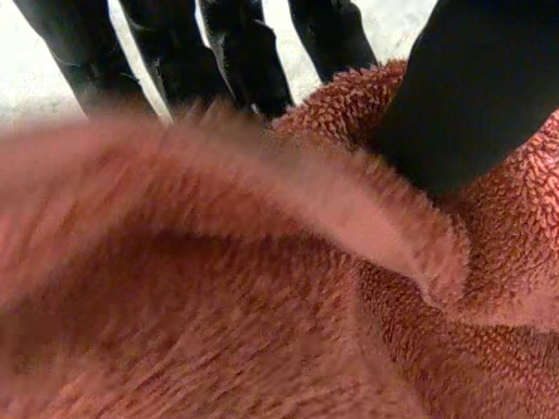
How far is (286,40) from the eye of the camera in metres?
0.81

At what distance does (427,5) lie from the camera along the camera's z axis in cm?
88.3

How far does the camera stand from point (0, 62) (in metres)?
0.71

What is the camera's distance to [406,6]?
0.87 metres

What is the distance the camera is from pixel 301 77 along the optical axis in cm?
80.3

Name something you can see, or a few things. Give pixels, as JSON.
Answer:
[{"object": "towel", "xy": [276, 327]}]
